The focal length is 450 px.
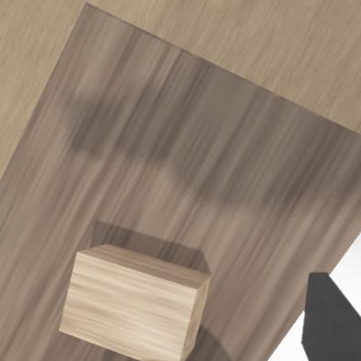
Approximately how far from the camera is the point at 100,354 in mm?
265

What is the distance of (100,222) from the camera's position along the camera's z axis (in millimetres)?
267

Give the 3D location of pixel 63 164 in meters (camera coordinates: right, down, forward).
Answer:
(-0.071, -0.010, 0.274)

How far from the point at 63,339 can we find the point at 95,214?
3.11 inches

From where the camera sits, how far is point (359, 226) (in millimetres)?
232

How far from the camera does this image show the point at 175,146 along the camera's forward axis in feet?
0.843

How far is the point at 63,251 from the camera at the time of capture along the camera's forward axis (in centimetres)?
27.3

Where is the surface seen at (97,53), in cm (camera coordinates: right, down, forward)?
(-5.0, -7.6, 27.0)

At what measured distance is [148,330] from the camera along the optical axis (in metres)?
0.218

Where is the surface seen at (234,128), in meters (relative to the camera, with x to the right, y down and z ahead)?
(0.030, -0.029, 0.249)

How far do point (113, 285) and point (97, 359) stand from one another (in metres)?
0.071

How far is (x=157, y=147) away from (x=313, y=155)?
3.38 inches

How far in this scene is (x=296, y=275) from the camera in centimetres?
23.9

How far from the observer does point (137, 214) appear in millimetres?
261

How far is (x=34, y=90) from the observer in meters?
1.191
